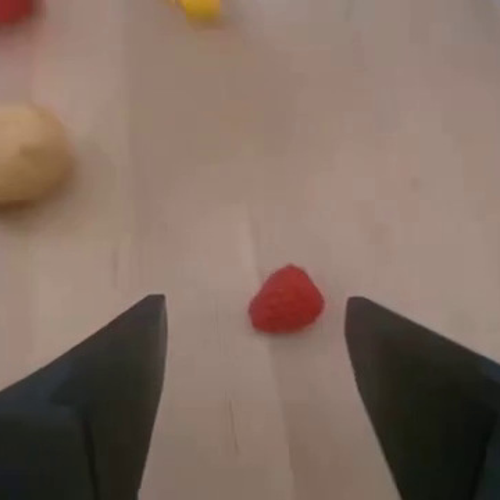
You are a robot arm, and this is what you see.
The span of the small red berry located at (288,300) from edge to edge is 2.8 cm.
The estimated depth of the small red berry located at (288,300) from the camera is 16.3 cm.
